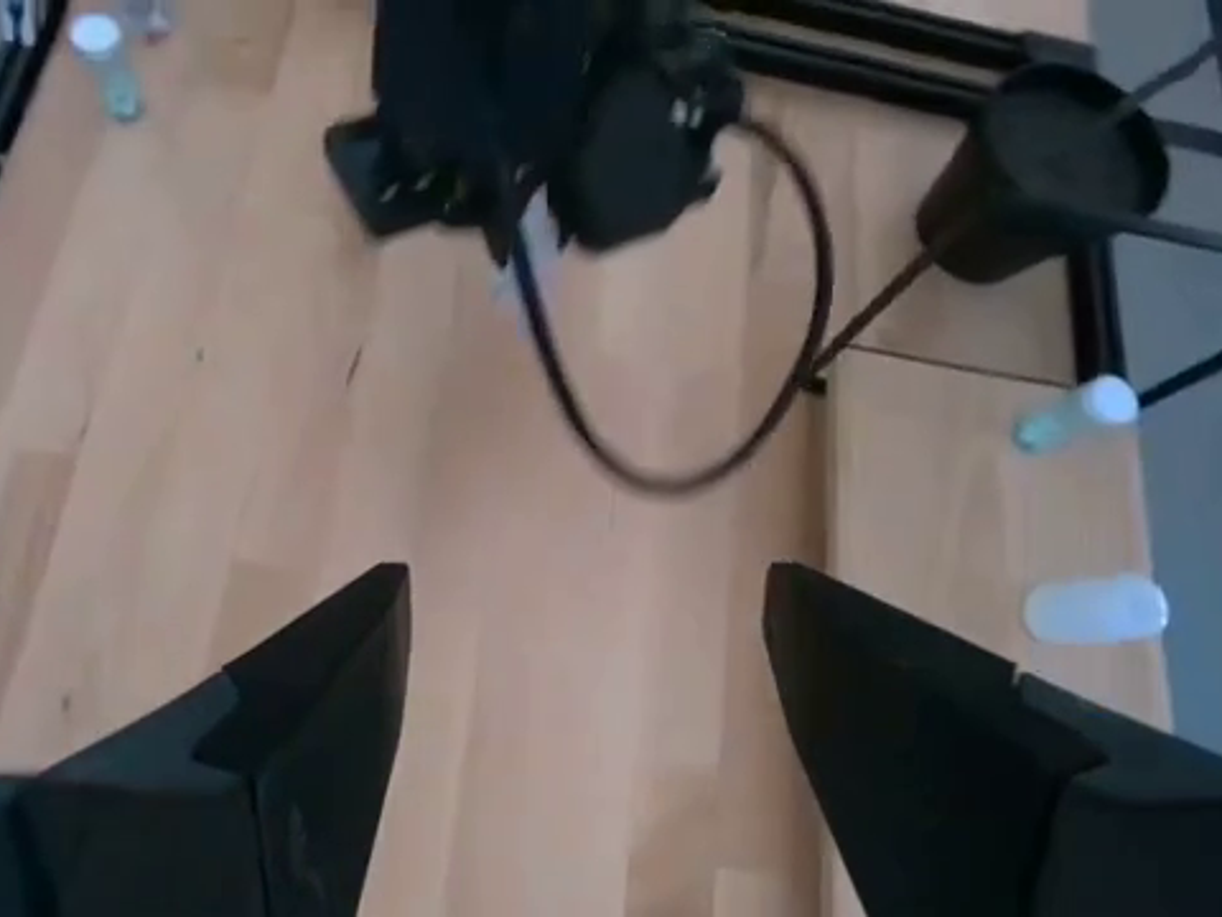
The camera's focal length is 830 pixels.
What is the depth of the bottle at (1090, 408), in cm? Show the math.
Real span ≈ 6.6 cm
Endpoints: (1013, 435), (1133, 394)
Span in pixels = √((1133 − 1013)² + (435 − 394)²) = 127 px
Distance from the camera = focal length × real span ÷ span in pixels = 830 × 6.6 ÷ 127 = 43.1 cm
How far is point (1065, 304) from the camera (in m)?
0.580
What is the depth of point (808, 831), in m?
0.451
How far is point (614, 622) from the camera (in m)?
0.471
